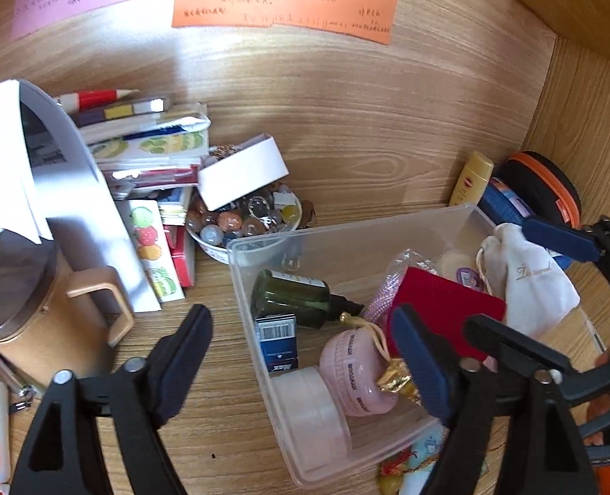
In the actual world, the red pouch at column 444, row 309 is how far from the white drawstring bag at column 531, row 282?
Straight line: 7.5 cm.
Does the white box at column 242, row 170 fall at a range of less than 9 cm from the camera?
No
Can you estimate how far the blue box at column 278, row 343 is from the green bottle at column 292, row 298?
It's about 3.4 cm.
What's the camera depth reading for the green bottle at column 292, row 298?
Somewhere near 19.6 cm.
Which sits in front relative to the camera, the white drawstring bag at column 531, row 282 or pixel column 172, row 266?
The white drawstring bag at column 531, row 282.
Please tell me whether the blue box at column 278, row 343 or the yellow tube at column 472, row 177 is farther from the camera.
Farther: the yellow tube
